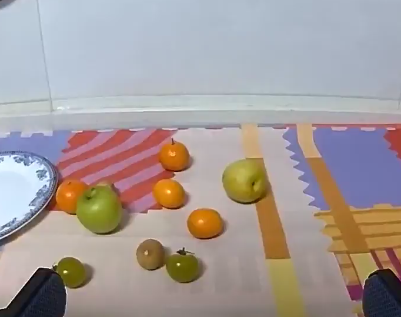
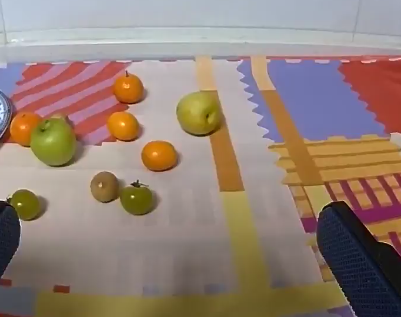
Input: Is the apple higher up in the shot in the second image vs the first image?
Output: yes
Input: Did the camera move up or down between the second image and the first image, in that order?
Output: up
